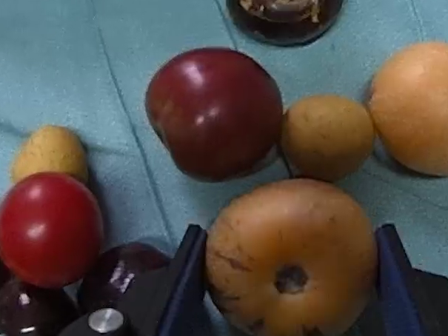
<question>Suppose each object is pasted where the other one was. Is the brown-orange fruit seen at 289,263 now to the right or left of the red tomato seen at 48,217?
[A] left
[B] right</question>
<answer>A</answer>
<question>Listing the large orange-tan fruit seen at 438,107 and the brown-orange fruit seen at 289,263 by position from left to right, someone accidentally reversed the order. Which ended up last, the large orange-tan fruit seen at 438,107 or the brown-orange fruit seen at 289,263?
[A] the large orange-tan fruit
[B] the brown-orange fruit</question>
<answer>B</answer>
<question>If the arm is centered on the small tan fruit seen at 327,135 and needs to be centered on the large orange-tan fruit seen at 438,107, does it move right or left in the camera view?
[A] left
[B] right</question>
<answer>B</answer>
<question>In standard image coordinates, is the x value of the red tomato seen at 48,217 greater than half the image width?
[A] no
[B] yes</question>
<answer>A</answer>
